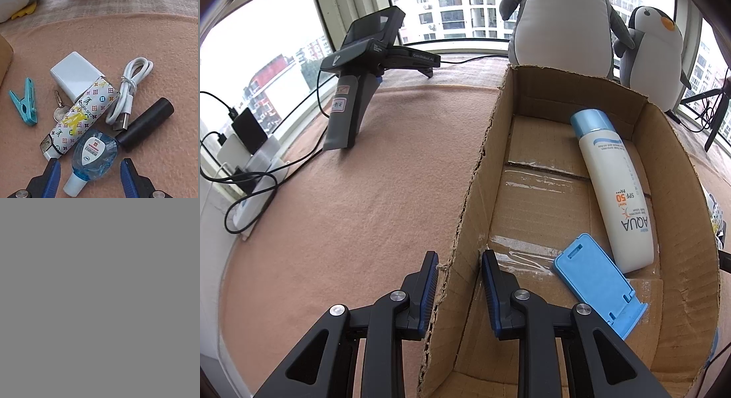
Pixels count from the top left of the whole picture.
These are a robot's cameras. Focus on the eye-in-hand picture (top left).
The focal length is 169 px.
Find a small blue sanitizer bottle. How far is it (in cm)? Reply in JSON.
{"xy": [93, 158], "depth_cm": 12.0}
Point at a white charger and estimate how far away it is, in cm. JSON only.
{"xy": [73, 77], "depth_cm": 14.5}
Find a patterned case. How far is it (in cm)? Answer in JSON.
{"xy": [82, 117], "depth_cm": 12.9}
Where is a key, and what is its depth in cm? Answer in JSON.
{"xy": [60, 109], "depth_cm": 15.8}
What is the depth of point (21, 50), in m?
0.217
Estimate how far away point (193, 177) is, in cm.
11.0
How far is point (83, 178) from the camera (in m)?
0.121
